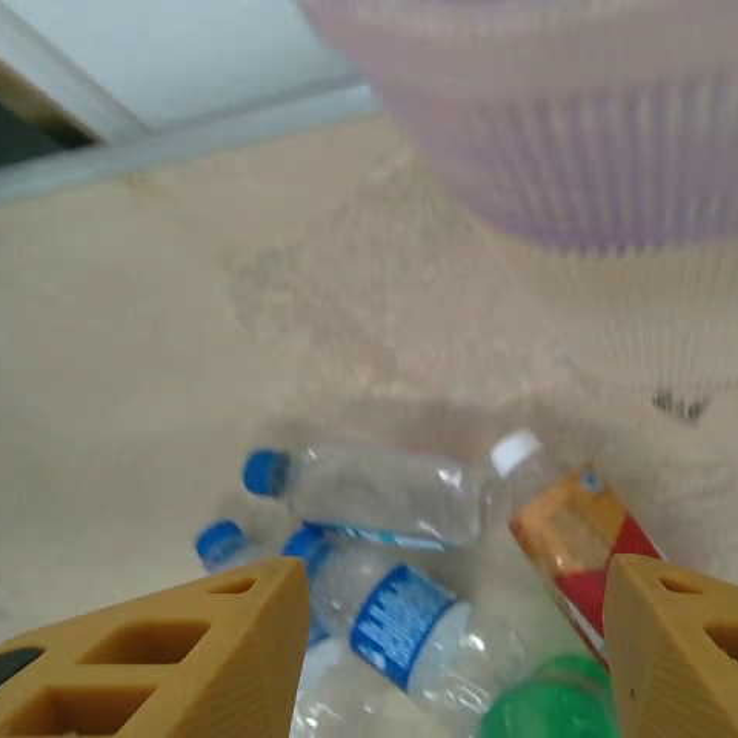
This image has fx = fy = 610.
Q: Give the depth of the bottle at <362, 491> relative to the camera. A rough figure will do.
A: Maybe 35 centimeters.
Q: Set the gripper width for the bottle at <362, 491>: how wide is it? A rough figure will do.
A: Close to 5 centimeters.
